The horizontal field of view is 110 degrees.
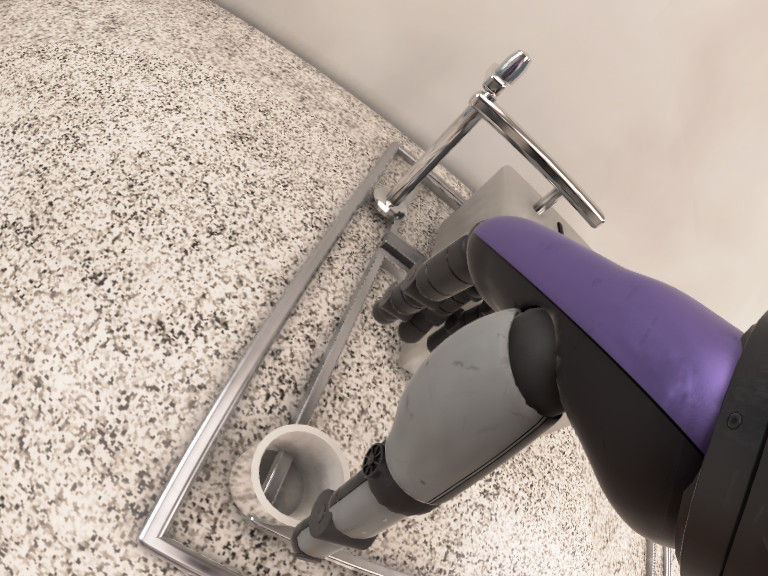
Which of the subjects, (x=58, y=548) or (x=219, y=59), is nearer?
(x=58, y=548)

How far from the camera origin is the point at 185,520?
278 millimetres

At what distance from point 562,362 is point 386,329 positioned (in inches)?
17.30

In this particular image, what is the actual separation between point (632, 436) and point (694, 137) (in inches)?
38.48

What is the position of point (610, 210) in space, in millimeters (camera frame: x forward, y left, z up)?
(878, -568, 194)

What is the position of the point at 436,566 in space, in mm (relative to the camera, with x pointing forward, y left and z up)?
(386, -62, -326)

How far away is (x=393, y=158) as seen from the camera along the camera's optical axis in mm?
811

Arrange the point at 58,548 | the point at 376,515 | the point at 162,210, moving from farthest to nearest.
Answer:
the point at 162,210 → the point at 58,548 → the point at 376,515

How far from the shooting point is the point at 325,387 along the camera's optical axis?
419 mm

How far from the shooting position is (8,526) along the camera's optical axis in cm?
17.6

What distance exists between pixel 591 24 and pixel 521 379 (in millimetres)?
854

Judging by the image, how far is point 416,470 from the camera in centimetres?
14.1

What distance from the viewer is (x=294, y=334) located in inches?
17.84

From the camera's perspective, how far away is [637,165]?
78.2 cm

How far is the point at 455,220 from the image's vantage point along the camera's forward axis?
691mm

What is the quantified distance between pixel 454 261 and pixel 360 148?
0.59 m

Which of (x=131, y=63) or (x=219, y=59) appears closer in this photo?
(x=131, y=63)

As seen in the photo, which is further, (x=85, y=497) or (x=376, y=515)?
(x=85, y=497)

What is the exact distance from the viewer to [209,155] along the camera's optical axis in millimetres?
515

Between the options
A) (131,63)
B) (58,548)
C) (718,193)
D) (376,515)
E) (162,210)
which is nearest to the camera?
(376,515)

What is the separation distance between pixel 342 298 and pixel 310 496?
0.26 meters

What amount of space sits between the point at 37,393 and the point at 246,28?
893 mm

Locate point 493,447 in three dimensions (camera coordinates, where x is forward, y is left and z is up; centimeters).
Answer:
(12.6, -3.8, -5.5)
